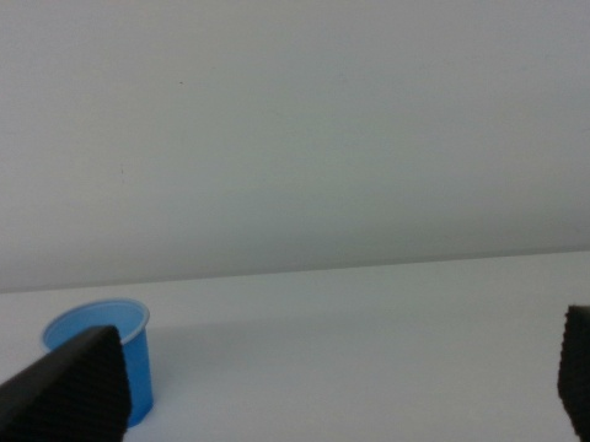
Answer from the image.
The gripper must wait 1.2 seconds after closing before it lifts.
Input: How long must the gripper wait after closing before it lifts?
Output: 1.2 seconds
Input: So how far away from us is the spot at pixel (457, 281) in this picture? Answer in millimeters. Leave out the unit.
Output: 540
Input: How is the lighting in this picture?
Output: The lighting is rather dim and grey, but the scene is still easy to make out.
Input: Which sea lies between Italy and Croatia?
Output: The Adriatic Sea lies between Italy and Croatia.
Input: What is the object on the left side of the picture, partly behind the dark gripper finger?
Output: It is a blue cup with a rounded rim.
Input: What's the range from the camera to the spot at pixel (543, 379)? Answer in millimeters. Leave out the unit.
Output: 400
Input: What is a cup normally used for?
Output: A cup is normally used for holding drinks.
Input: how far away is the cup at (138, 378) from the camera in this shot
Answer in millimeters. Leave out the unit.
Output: 383
